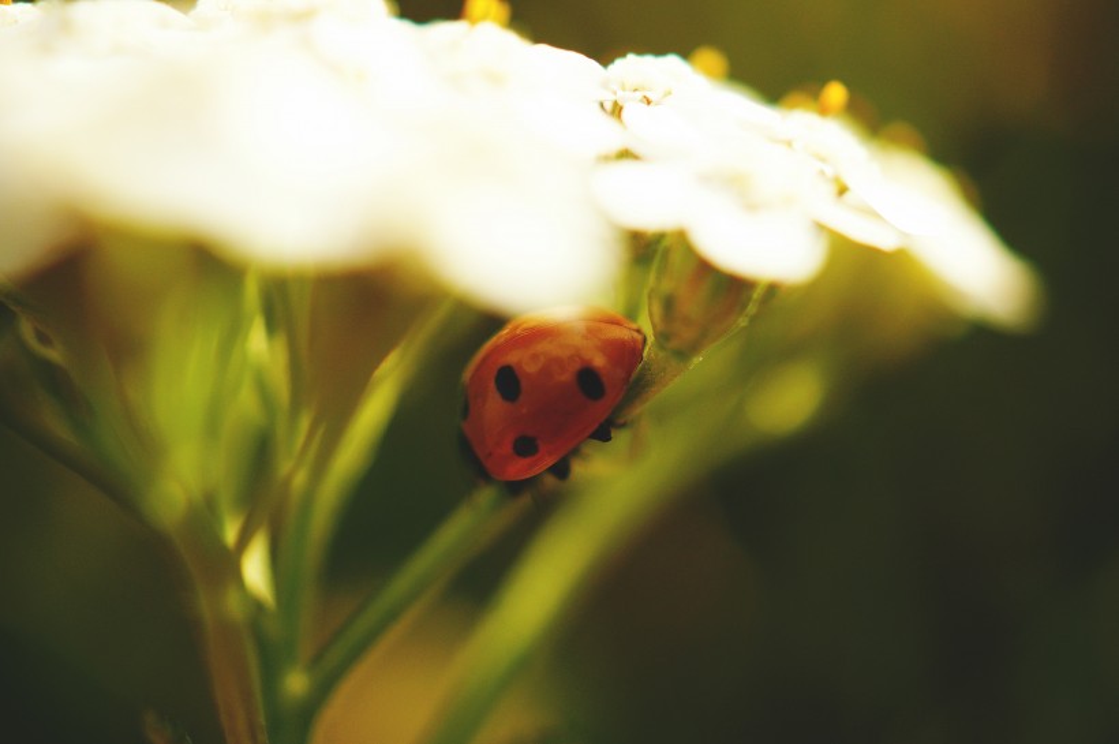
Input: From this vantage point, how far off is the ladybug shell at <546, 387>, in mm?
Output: I'd say 50 mm.
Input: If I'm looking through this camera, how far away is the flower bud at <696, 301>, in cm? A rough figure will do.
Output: I'd say 5 cm.
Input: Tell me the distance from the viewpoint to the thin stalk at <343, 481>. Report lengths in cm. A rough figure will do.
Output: I'd estimate 6 cm.
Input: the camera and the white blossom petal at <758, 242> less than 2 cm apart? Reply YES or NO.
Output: NO.
